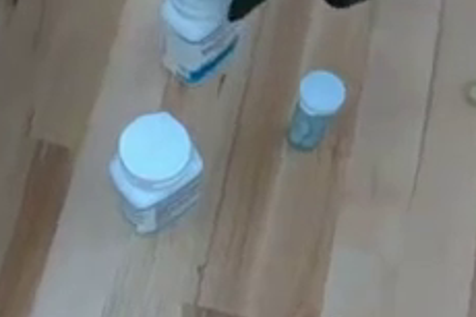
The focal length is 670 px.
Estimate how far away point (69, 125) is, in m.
0.461
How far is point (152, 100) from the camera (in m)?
0.464
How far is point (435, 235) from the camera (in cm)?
42.8
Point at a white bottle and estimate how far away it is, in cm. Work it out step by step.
Position in the image: (156, 168)
Edge pixels: (118, 190), (196, 148)
Span in pixels = √((196 - 118)² + (190 - 148)²) = 89 px
True span ≈ 4.9 cm
Distance from the camera = focal length · true span / span in pixels = 670 · 4.9 / 89 = 36.9 cm
